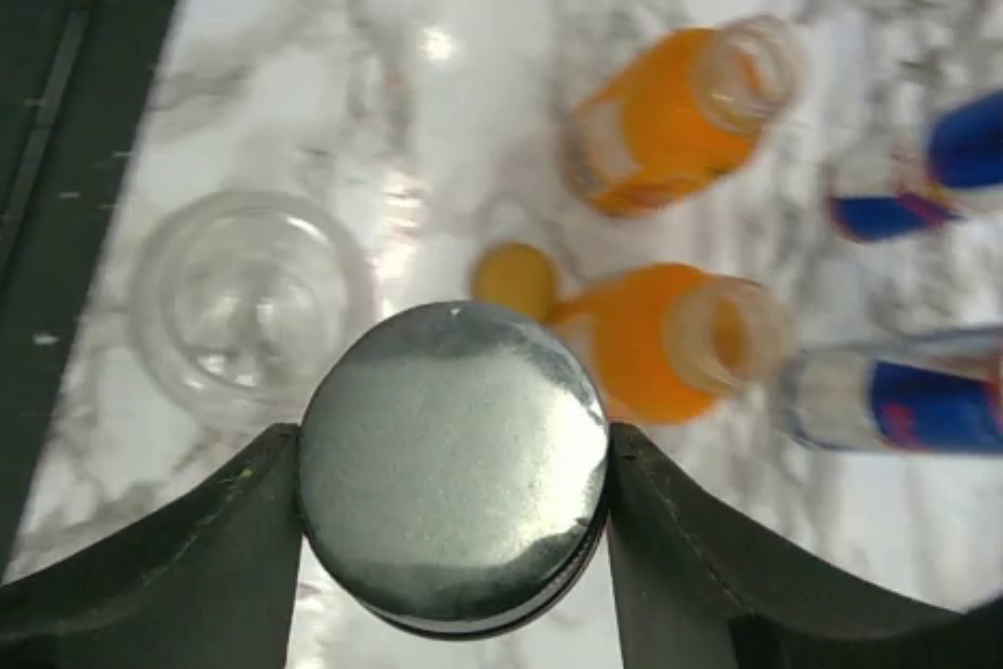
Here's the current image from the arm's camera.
**Report the vector from the camera to the orange bottle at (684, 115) as three numbers in cm, with axes x right, y down, z forward.**
(7.2, -8.2, 31.7)

**From the gripper camera's point of view, where exactly is the silver-grey round lid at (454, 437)? Please answer with x, y, z in cm using the axes x right, y down, z forward.**
(-0.6, 1.6, 13.3)

